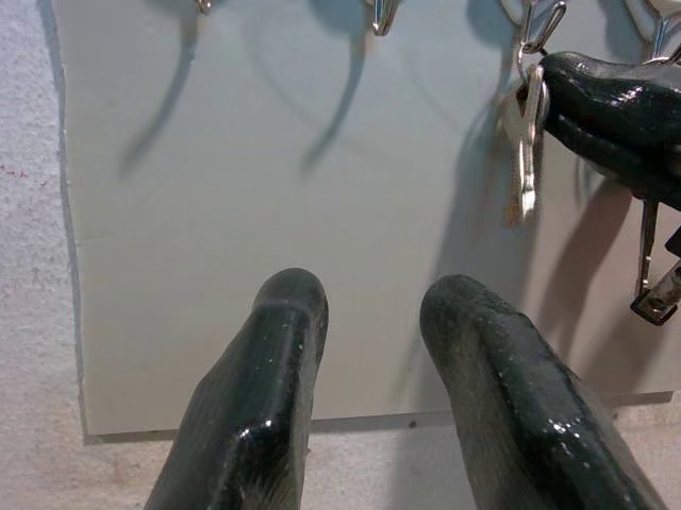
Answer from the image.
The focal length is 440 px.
Input: Okay, pixel x=52, y=261 versus pixel x=560, y=192: which one's closer to the camera?
Output: Pixel x=52, y=261.
Input: Tell me how far into the scene pixel x=651, y=47 sits, measured from the camera. Answer in inches.
Output: Around 7.2 inches.
Input: Report the depth value at pixel x=166, y=380. Answer in inches.
Output: Around 6.5 inches.
